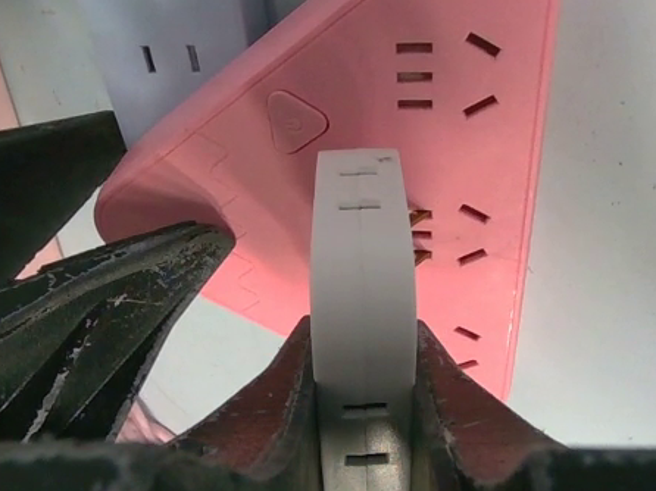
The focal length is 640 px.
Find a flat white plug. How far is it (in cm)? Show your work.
Location: (364, 260)
Edges: (311, 331), (416, 331)
Apparent size = 416 - 311 = 105 px
True size ~ 1.8 cm
Distance from the camera = focal length * true size / apparent size = 640 * 1.8 / 105 = 11.0 cm
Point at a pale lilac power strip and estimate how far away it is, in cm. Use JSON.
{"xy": [161, 9], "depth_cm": 16.2}
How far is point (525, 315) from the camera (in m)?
0.210
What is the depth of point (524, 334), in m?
0.216
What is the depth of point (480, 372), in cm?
18.7
